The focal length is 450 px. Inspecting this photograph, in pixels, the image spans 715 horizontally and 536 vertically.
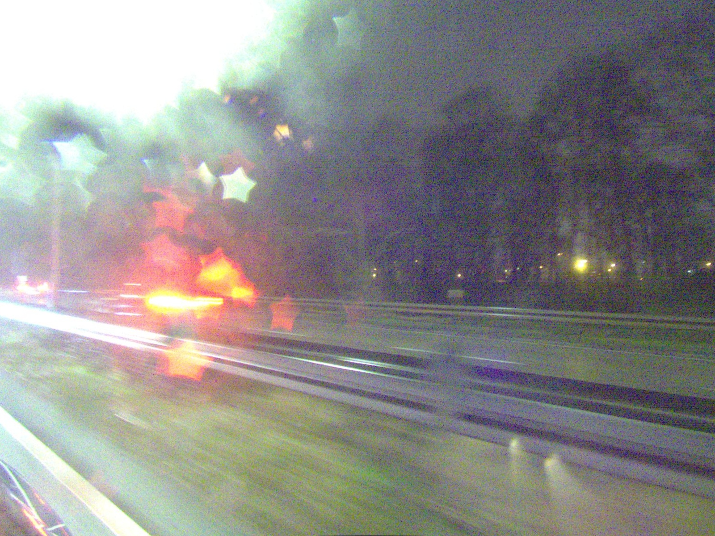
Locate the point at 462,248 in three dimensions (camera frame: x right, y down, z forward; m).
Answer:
(7.48, -1.33, 31.37)

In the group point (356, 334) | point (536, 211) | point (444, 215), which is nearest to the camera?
point (356, 334)

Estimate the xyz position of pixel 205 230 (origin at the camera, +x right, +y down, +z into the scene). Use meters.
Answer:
(-18.91, -4.60, 56.38)

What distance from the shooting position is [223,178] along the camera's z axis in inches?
2405

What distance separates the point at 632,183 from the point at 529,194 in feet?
27.7

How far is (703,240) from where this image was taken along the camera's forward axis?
2410 cm

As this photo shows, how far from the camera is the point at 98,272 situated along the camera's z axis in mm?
55637

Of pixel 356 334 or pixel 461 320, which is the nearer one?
pixel 356 334

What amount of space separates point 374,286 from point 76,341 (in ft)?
48.4

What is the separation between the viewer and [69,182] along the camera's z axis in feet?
33.4

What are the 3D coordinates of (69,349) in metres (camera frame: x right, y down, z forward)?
(-5.32, 1.47, 8.47)

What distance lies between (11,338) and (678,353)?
1490 centimetres

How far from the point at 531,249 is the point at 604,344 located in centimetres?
3484

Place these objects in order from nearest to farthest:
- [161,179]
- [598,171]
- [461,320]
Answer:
[461,320]
[598,171]
[161,179]

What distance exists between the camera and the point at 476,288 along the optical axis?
34.3 metres

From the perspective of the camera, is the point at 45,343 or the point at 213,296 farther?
the point at 213,296

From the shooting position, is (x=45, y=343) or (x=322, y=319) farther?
(x=322, y=319)

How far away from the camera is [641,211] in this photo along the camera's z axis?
55.1 m

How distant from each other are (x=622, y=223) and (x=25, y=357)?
4154 centimetres

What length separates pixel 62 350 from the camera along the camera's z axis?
868cm

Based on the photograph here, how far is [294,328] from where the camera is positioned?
48.3 feet

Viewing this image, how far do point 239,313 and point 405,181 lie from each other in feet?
64.8

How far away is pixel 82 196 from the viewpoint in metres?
66.1
